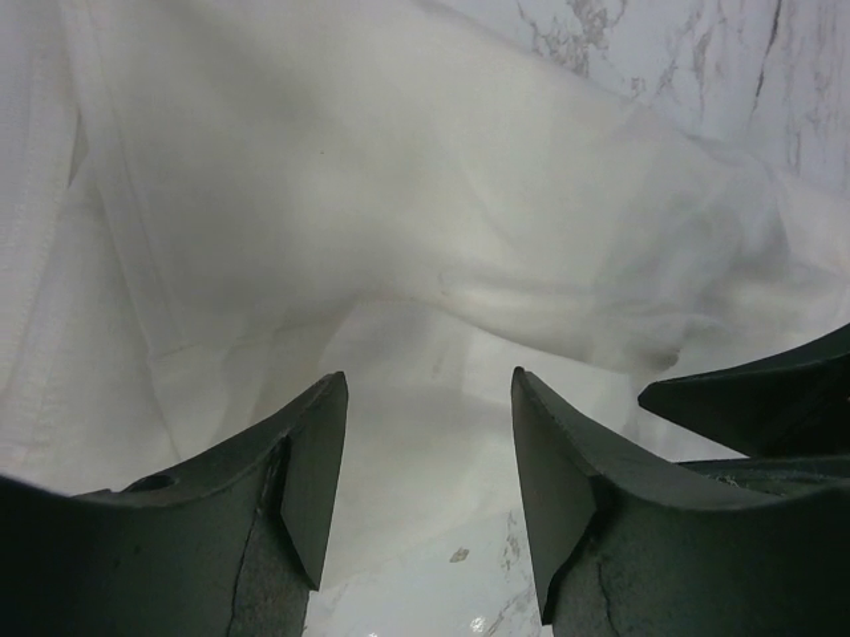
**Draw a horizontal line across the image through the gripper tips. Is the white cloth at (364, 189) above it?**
Yes.

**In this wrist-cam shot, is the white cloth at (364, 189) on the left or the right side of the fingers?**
Left.

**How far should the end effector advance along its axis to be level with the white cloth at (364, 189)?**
2.9 in.

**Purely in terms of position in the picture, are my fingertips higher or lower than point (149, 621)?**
Higher.

